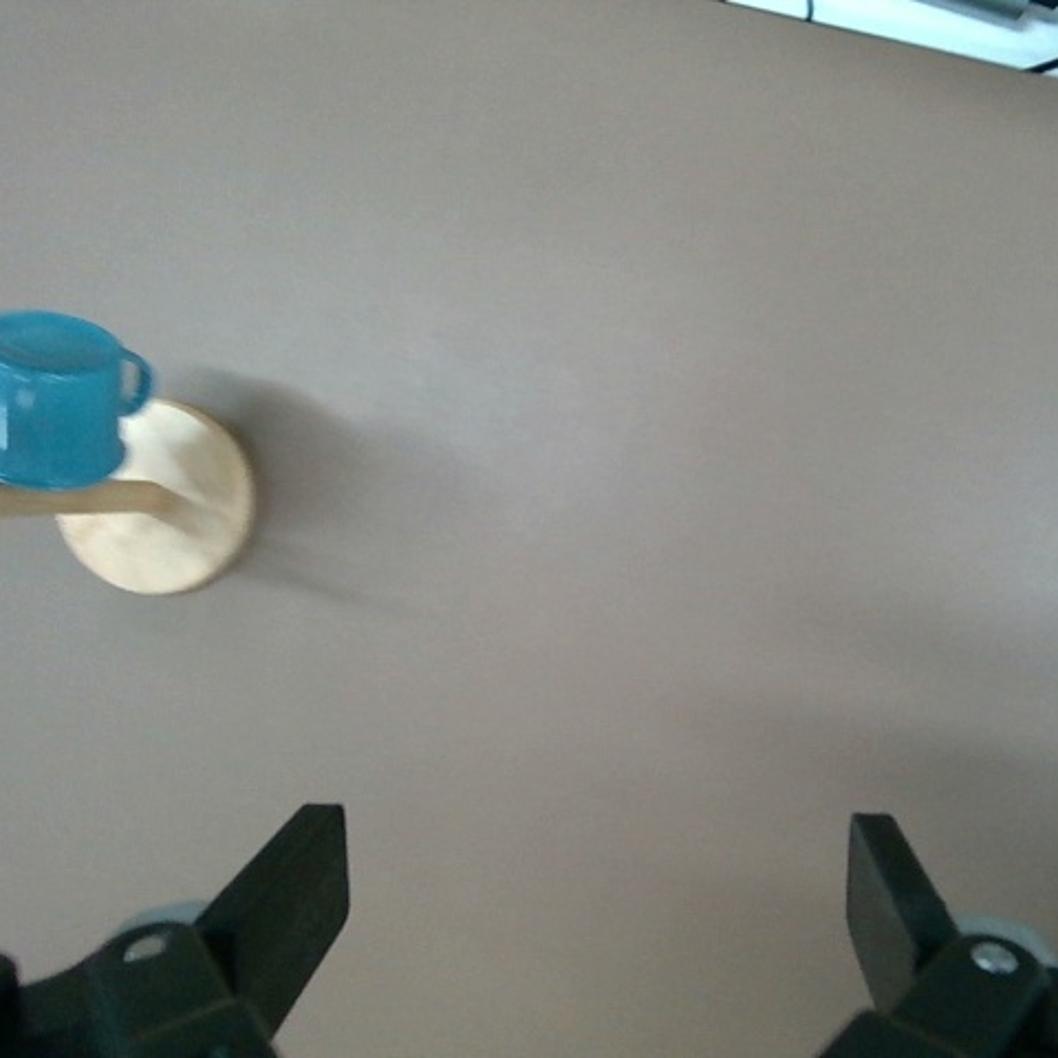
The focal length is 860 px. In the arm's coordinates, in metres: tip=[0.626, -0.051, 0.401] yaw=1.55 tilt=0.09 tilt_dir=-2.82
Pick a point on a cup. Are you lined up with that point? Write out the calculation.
Cup: pixel (51, 380)
Spot straight below the gripper: (657, 631)
Offset right in the image ≈ -0.286 m
Offset up in the image ≈ 0.143 m
Image right, in the arm's axes = (cos(yaw), sin(yaw)) = (cos(1.55), sin(1.55)) = (0.021, 1.000)
Image up, in the arm's axes = (-sin(yaw), cos(yaw)) = (-1.000, 0.021)
Move = offset right × image right + offset up × image up = -0.286 × (0.021, 1.000) + 0.143 × (-1.000, 0.021) = (-0.149, -0.283) m
New position = tip + move = (0.626, -0.051) + (-0.149, -0.283) = (0.477, -0.334) m
Length of the move = √((-0.149)² + (-0.283)²) = 0.320 m
Lined up (within 0.02 m)? 0.320 ≥ 0.02, so no
